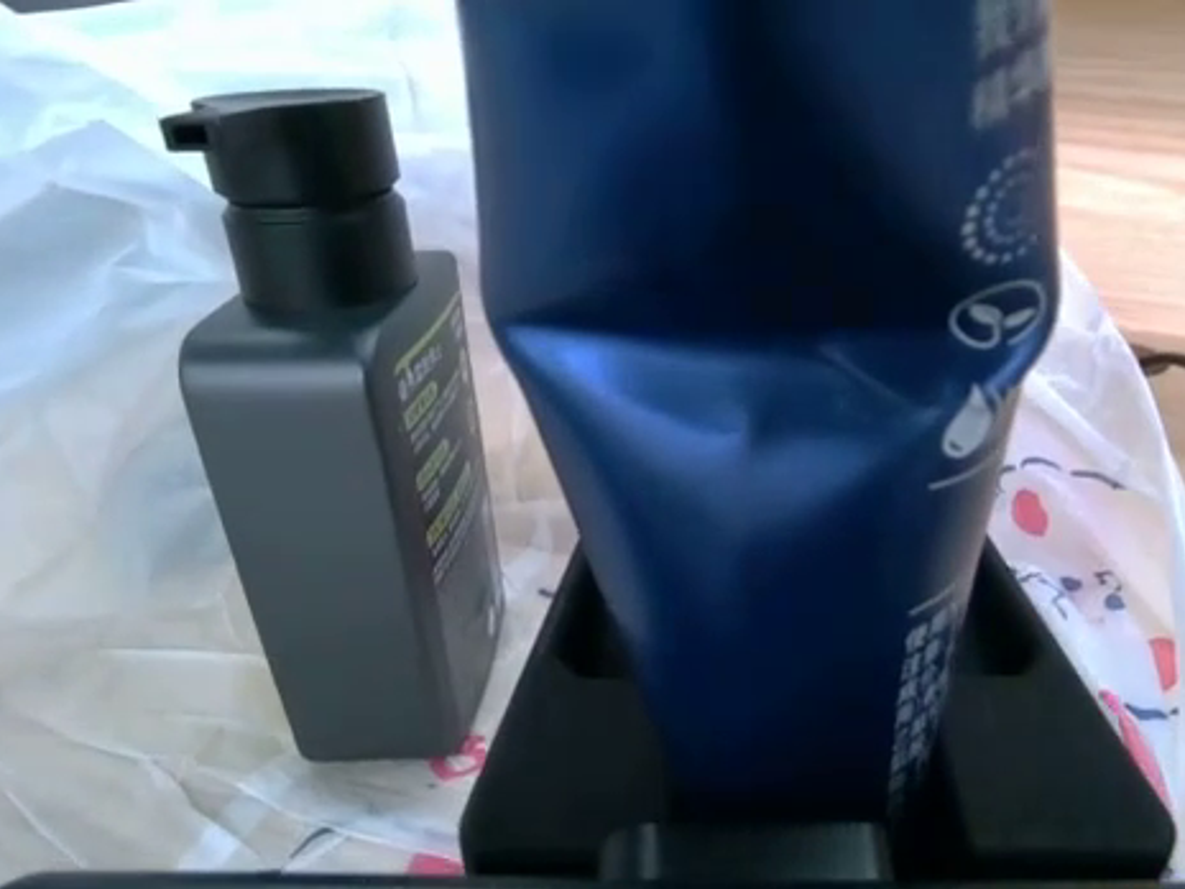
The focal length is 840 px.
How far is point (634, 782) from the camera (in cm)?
7.1
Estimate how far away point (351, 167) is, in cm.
14.0
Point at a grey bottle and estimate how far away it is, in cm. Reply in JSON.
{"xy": [340, 512], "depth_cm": 14.7}
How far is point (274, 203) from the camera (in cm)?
13.7
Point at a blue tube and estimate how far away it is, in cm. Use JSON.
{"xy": [762, 381], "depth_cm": 5.2}
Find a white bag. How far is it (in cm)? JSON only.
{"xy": [47, 381], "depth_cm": 19.6}
